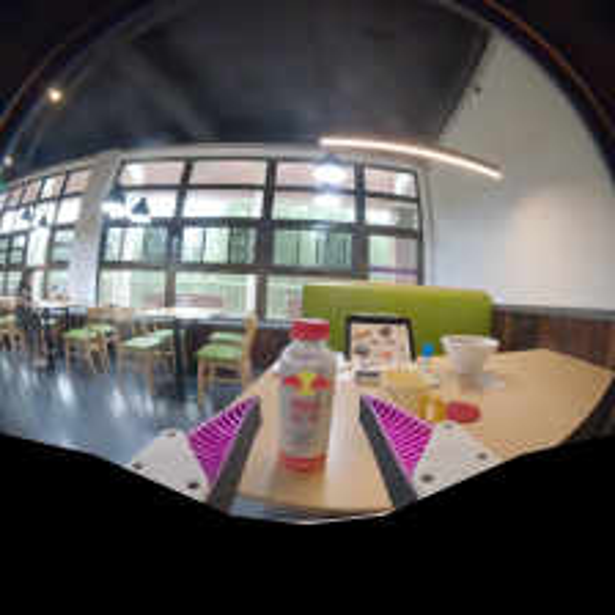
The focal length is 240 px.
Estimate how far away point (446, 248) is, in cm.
257.6
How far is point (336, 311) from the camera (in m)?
1.510
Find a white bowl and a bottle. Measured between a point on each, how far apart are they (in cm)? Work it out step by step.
White bowl: pixel (468, 355), depth ≈ 57.7 cm
Bottle: pixel (306, 402), depth ≈ 24.4 cm
Gap across the image ≈ 47.0 cm
Depth gap = 57.7 − 24.4 = 33.3 cm
Distance = √(gap across the image² + depth gap²) = √(47.0² + 33.3²) = 57.6 cm
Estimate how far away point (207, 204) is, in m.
3.044
